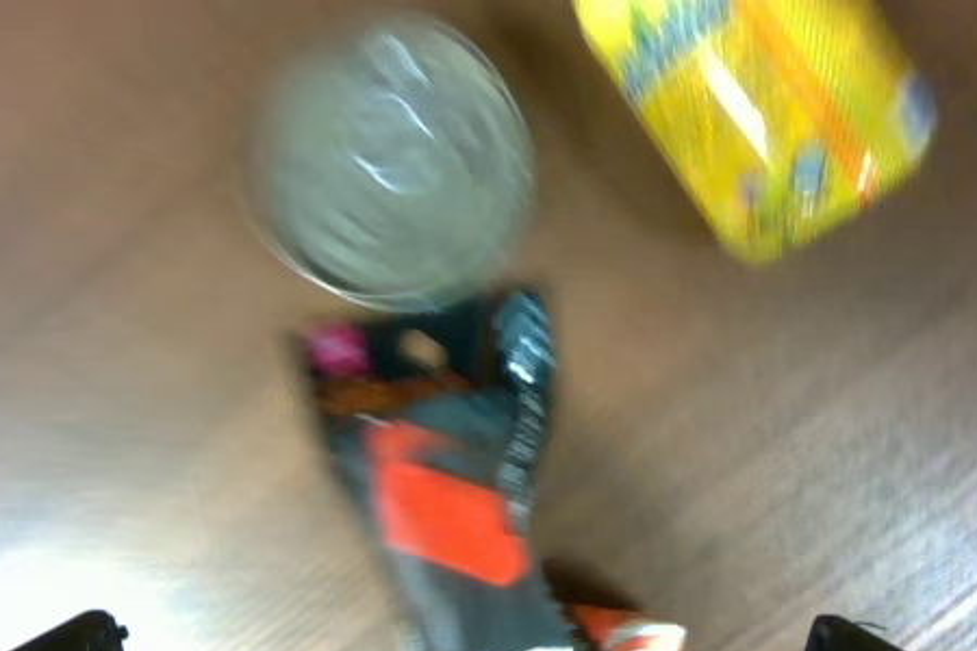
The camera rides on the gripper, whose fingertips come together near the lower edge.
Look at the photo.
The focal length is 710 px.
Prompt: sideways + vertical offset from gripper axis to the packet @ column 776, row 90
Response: 7.7 centimetres right; 6.7 centimetres up

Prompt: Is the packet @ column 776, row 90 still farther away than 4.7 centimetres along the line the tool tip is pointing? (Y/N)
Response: Y

